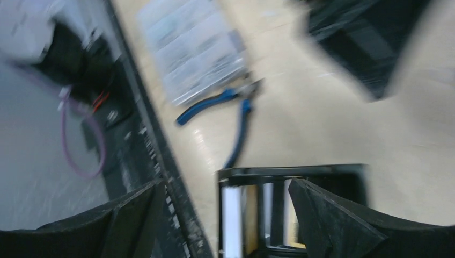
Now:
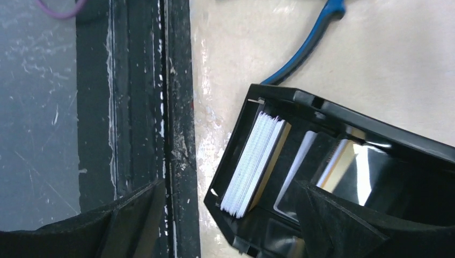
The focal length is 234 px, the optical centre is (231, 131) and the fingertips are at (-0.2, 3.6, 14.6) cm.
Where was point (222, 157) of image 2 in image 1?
[218, 224]
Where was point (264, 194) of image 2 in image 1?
[258, 239]
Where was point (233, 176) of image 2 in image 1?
[225, 234]
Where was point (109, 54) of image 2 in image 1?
[127, 188]
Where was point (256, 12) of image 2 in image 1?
[206, 125]
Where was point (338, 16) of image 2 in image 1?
[250, 111]
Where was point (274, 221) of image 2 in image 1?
[274, 256]
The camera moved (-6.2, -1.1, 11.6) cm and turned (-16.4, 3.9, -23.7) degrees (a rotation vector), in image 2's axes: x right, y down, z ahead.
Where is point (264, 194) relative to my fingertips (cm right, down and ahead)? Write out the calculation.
In image 1: (258, 239)
Lens distortion: small
With the camera's turn undone = (258, 239) rotated by (16.4, -3.9, 23.7) degrees = (212, 166)
Parallax in x = 212 - 264 = -52 px
Pixels from centre = 212 - 231 = -19 px
Depth = (focal length * move right - pixels from centre * move ahead) / parallax = (234 * (-6.2) - (-19) * 11.6) / (-52) = (-1450.8 - (-220.4)) / (-52) = -1230.4 / (-52) = 23.7 cm
Right of the camera = (x - centre x) * depth / focal length = (264 - 231) * 23.7 / 234 = 3.3 cm
Down from the camera = (y - centre y) * depth / focal length = (194 - 131) * 23.7 / 234 = 6.4 cm
Offset = (right, down, depth) - fingertips = (3.3, 6.4, 23.7) - (-0.2, 3.6, 14.6) = (3.5, 2.8, 9.1) cm
Between the fingers? no
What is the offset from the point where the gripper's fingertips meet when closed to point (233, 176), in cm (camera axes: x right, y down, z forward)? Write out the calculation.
In image 1: (225, 234)
Lens distortion: small
With the camera's turn undone = (225, 234) rotated by (16.4, -3.9, 23.7) degrees = (185, 150)
Parallax in x = 185 - 233 = -48 px
Pixels from centre = 185 - 231 = -46 px
Depth = (focal length * move right - pixels from centre * move ahead) / parallax = (234 * (-6.2) - (-46) * 11.6) / (-48) = (-1450.8 - (-533.6)) / (-48) = -917.2 / (-48) = 19.1 cm
Right of the camera = (x - centre x) * depth / focal length = (233 - 231) * 19.1 / 234 = 0.2 cm
Down from the camera = (y - centre y) * depth / focal length = (176 - 131) * 19.1 / 234 = 3.7 cm
Offset = (right, down, depth) - fingertips = (0.2, 3.7, 19.1) - (-0.2, 3.6, 14.6) = (0.4, 0.1, 4.5) cm
Between the fingers? no
